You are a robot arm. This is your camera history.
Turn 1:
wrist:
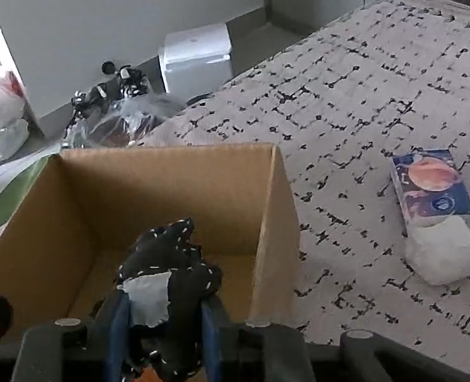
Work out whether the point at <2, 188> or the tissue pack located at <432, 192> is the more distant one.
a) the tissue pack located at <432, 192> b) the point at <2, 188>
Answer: b
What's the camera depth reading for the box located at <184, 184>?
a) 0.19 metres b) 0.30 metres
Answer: b
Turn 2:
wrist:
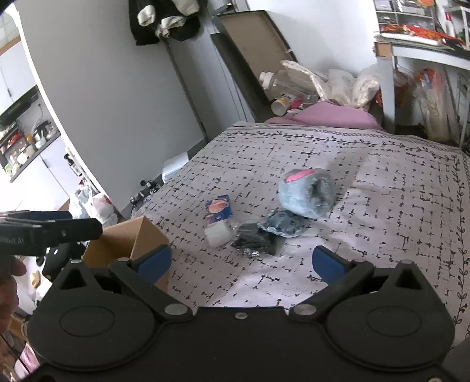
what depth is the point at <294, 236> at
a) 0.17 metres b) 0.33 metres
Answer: b
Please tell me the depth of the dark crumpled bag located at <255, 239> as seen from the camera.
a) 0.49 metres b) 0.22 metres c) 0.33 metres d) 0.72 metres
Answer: c
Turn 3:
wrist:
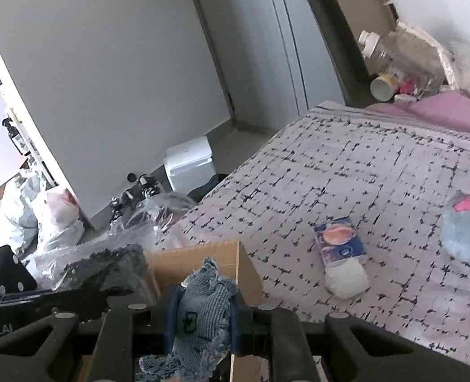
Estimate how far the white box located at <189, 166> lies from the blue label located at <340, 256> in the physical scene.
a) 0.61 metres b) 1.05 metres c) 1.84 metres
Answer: b
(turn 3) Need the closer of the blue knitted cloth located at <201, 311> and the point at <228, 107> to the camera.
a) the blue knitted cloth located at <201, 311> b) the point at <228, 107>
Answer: a
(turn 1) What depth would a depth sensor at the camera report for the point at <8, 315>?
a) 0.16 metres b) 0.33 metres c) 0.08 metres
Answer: a
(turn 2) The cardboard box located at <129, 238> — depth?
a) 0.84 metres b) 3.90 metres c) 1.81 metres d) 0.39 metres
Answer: d
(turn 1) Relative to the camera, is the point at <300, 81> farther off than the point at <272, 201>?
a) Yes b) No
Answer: a
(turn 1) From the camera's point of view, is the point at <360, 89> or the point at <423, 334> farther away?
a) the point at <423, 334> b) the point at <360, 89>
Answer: b
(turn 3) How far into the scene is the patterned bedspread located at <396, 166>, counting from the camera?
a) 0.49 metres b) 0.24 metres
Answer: a
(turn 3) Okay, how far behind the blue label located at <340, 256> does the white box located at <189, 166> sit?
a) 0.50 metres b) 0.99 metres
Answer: b
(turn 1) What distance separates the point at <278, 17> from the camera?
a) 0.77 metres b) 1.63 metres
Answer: b
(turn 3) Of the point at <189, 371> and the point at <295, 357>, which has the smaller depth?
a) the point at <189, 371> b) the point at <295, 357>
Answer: b
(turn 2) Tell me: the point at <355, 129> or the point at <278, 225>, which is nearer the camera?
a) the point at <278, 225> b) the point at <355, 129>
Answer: a
